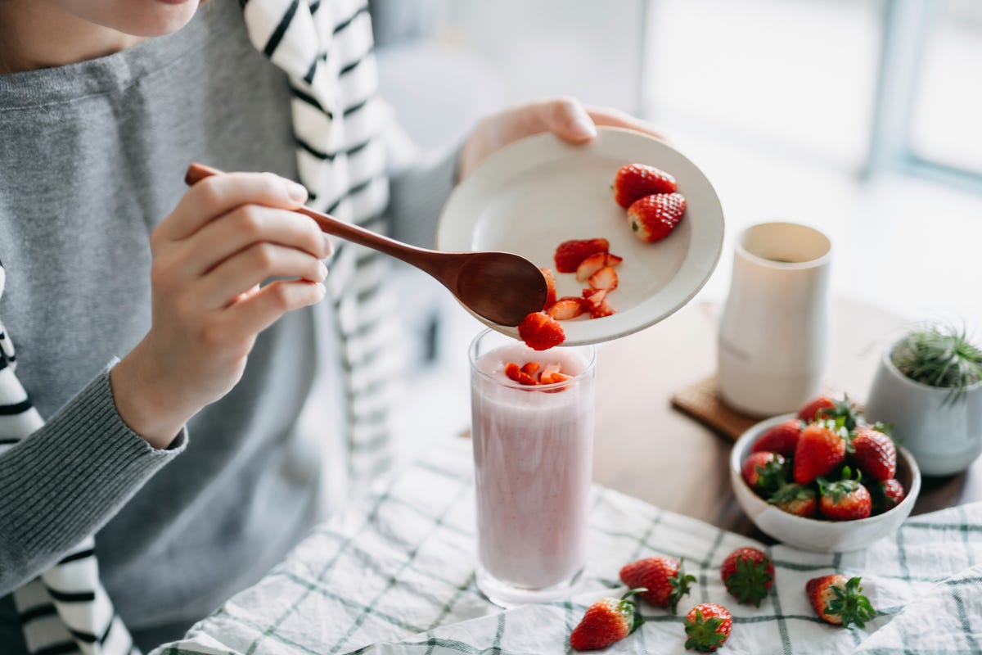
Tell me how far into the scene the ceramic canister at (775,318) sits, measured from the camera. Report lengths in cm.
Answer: 92.3 centimetres
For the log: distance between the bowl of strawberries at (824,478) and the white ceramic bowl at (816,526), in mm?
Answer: 31 millimetres
